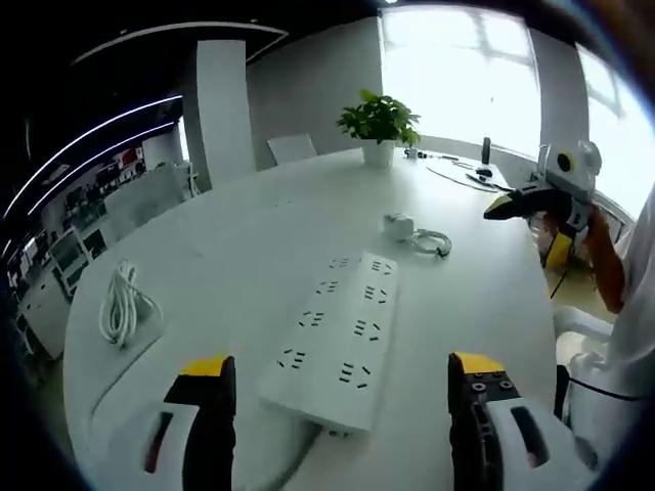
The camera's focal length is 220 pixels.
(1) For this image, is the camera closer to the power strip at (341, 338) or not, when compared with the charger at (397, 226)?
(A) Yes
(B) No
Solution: A
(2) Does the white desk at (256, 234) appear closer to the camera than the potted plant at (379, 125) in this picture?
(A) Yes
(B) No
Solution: A
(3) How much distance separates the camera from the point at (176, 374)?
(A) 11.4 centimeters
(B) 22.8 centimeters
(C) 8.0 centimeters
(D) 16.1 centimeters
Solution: D
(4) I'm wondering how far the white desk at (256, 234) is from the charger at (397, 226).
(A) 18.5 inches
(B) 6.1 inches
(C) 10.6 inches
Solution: C
